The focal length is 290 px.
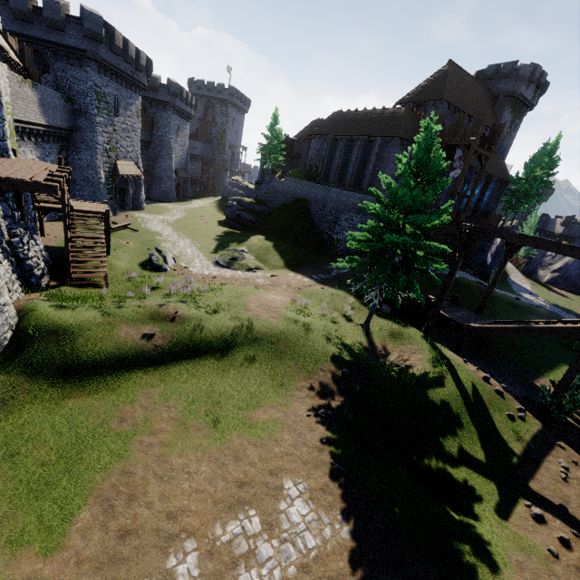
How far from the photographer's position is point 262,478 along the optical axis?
820 centimetres

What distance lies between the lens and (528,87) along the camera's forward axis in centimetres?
4109

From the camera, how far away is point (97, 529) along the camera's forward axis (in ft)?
21.0

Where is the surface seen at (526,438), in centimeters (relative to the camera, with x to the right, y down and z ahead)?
(899, 564, 1104)

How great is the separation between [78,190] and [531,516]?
37.7m

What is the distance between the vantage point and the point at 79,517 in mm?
6574

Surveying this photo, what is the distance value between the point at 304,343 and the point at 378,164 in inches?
998

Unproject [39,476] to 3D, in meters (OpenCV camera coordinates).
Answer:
(-6.33, 4.70, 7.32)

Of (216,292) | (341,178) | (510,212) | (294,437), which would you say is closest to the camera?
(294,437)

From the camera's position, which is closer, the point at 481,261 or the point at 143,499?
the point at 143,499

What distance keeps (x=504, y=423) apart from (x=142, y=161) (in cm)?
5202

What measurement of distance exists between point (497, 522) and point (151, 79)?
55.9 m

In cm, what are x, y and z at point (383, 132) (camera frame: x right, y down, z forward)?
(984, -1650, 3044)

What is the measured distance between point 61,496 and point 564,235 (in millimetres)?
72388

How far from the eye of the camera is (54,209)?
18.2 m

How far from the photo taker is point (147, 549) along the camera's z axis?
6148 mm

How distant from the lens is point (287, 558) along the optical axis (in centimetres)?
654

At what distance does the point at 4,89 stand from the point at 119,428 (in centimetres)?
1568

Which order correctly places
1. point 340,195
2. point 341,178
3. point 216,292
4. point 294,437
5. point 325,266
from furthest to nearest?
point 341,178
point 340,195
point 325,266
point 216,292
point 294,437

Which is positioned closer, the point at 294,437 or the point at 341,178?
the point at 294,437

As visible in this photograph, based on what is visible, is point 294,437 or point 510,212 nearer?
point 294,437

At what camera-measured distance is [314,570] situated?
642cm

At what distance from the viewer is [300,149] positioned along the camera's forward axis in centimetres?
4819
